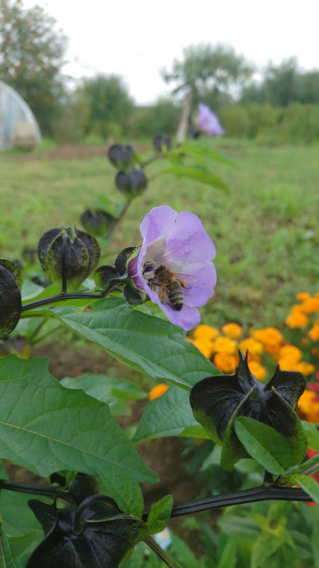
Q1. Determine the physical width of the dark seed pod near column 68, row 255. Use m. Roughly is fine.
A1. about 0.02 m

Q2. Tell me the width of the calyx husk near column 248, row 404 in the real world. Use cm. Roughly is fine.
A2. about 3 cm

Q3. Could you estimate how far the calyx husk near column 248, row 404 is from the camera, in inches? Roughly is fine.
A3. about 7 in

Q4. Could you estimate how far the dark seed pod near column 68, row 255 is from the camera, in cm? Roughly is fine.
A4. about 21 cm

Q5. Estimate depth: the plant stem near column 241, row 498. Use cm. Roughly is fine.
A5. about 18 cm

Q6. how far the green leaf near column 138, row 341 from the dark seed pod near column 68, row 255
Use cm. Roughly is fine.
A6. about 4 cm

